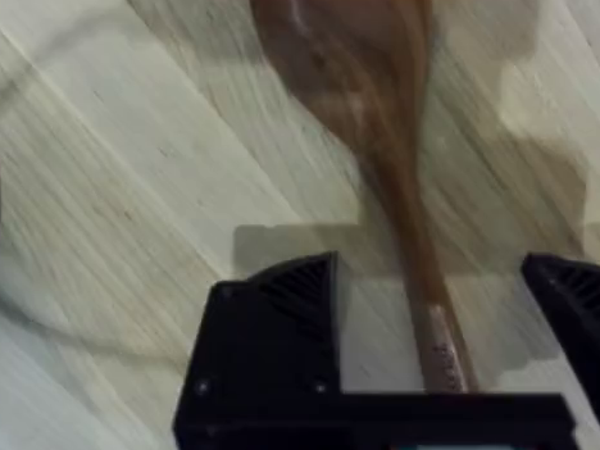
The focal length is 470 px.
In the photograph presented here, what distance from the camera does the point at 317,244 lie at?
0.672ft

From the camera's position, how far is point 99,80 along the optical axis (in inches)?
7.46

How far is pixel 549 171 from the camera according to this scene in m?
0.196

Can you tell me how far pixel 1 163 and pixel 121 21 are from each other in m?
0.076

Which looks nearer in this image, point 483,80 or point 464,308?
point 483,80

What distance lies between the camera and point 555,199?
199 mm

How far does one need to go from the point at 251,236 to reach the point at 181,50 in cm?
8.0

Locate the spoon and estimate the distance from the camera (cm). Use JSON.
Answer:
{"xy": [368, 148], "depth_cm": 18.5}

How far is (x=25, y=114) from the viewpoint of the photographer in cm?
19.3

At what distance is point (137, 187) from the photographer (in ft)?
0.655

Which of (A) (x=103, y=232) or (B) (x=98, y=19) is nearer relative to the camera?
(B) (x=98, y=19)

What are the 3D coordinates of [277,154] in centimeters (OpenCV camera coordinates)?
(-0.9, -2.9, 19.6)

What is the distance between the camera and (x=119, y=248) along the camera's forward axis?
0.206 meters

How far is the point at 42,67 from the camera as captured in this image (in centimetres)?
18.9

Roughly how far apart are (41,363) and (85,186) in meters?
0.086

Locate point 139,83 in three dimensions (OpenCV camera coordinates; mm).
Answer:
(-63, -56, 190)

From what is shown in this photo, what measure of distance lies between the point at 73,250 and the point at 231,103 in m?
0.093
